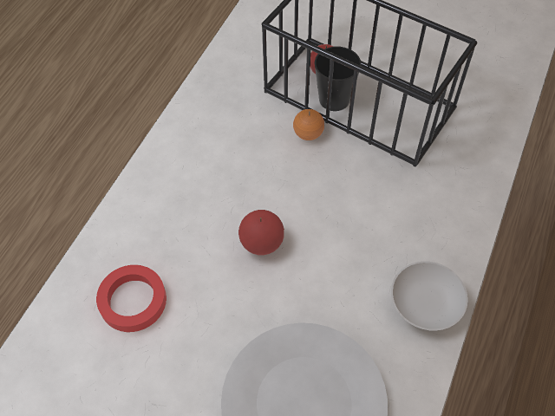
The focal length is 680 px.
What depth does the camera see the cup near (339,72) at?
A) 136.7cm B) 96.3cm C) 67.8cm
A)
Depth reading at the spot at (533,222)?
A) 459.6cm B) 967.1cm C) 218.4cm
C)
how far is it the cup near (339,72) to the spot at (482,302)
A) 99.4cm B) 10.5cm C) 47.1cm D) 22.3cm
A)
Can you estimate how far the spot at (533,222) is from the bowl near (429,295)?
A) 1168.9cm B) 544.9cm C) 254.0cm D) 118.4cm
D)
Any idea how far the spot at (231,292) is from the spot at (313,354)?
A) 17.5cm B) 8.7cm
A)
What's the range from the camera to the bowl near (429,295)?
A) 63.1cm B) 114.7cm C) 208.5cm D) 34.7cm
B)
Which object has the greater depth, the spot at (313,354) or the spot at (271,82)?
A) the spot at (271,82) B) the spot at (313,354)
A)
How big is the depth gap between the spot at (482,302) and the spot at (34,321)?
A) 346.1cm B) 176.8cm C) 90.3cm
C)
